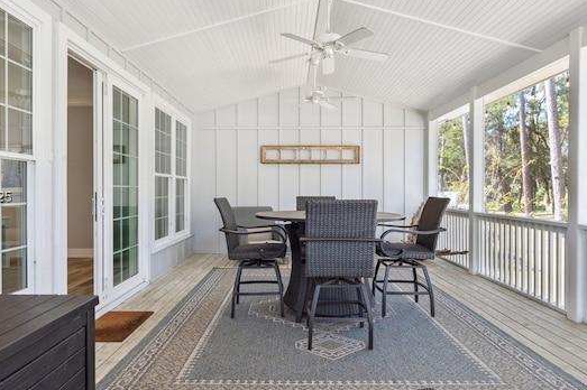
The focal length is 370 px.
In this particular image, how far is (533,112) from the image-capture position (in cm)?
445

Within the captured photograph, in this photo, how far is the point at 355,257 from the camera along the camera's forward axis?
8.96 ft

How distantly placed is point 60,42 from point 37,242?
1.49m

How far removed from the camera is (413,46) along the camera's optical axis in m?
4.68

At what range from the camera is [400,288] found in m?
4.35

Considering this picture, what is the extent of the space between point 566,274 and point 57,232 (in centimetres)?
439

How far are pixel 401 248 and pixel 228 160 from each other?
14.6 ft

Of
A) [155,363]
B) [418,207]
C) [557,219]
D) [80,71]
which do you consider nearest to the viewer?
[155,363]

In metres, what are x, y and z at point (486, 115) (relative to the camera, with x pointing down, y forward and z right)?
(-1.10, 5.29, 2.69)

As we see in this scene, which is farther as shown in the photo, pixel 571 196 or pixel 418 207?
pixel 418 207

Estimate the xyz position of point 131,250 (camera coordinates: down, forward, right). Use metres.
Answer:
(0.64, 4.22, -1.86)

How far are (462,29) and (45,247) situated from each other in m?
4.35

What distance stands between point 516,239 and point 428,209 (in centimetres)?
143

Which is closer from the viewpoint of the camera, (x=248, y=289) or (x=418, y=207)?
(x=248, y=289)

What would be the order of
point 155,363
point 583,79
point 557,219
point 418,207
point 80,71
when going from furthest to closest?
1. point 418,207
2. point 80,71
3. point 557,219
4. point 583,79
5. point 155,363

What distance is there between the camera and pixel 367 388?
2110 millimetres

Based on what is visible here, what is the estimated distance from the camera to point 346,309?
3.25 metres

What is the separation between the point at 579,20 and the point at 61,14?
422 cm

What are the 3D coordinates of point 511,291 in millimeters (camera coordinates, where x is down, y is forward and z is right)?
(1123, 4354, 2511)

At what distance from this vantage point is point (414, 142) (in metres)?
7.20

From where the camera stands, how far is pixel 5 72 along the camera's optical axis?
2.24 m

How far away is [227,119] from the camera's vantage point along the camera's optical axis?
7.11 meters

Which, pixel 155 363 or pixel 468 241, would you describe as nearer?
pixel 155 363
